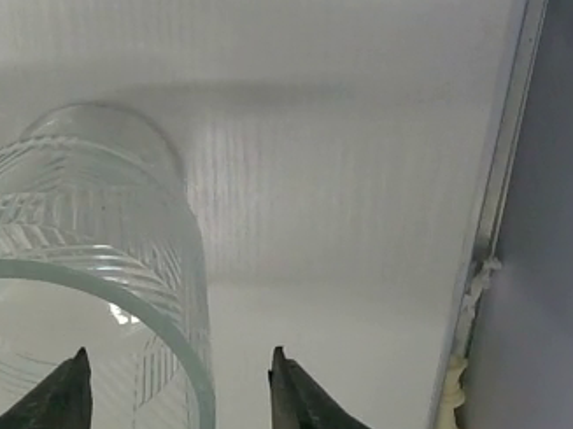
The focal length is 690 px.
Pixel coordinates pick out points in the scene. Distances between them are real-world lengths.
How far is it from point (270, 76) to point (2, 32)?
7.9 centimetres

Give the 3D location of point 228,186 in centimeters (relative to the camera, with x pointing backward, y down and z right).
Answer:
(-22.3, -0.9, -1.9)

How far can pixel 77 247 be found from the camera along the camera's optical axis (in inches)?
4.84

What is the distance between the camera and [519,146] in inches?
10.66

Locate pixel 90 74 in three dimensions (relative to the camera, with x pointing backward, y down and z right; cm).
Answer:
(-20.2, -4.1, -5.8)

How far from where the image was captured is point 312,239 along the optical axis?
0.235 m

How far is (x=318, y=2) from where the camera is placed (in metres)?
0.204

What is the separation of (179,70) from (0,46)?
0.052 metres

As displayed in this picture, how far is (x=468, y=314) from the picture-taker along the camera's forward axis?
11.86 inches

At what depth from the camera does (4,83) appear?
0.200 metres

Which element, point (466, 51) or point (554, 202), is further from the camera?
point (554, 202)

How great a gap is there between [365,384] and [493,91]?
0.115 metres

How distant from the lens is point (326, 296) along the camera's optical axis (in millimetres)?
246

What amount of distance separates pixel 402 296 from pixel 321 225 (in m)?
0.043

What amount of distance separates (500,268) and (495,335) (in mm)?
28

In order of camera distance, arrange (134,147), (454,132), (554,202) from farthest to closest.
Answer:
(554,202)
(454,132)
(134,147)

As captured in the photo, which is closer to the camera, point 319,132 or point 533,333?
point 319,132

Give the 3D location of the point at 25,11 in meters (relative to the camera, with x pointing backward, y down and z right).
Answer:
(-0.193, -0.058, -0.074)

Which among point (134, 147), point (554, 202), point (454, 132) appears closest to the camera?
point (134, 147)

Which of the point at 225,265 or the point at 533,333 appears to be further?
the point at 533,333

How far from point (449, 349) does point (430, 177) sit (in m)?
0.074

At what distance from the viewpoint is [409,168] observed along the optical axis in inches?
9.04

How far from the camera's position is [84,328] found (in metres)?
0.228
